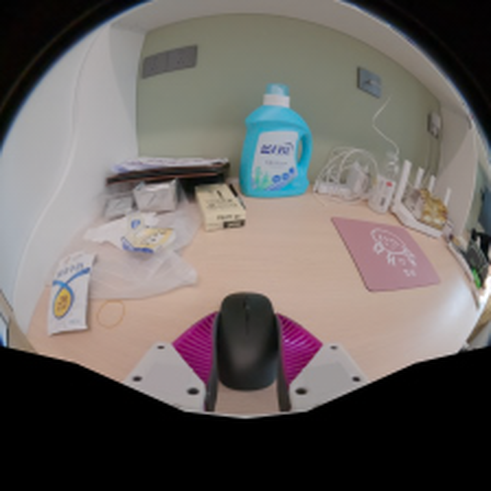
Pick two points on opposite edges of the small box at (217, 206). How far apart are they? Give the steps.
True size: about 7.7 cm
Edges: (200, 209), (241, 202)
Size in the image = sqrt((241 - 200)^2 + (209 - 202)^2) = 42 px
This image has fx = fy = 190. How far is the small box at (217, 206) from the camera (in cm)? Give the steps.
Depth = focal length * true size / size in the image = 190 * 7.7 / 42 = 34.8 cm
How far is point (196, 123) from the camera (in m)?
0.448
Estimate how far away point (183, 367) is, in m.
0.077
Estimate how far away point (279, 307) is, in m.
0.216
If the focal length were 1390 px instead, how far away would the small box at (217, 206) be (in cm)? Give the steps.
Depth = focal length * true size / size in the image = 1390 * 7.7 / 42 = 254.8 cm
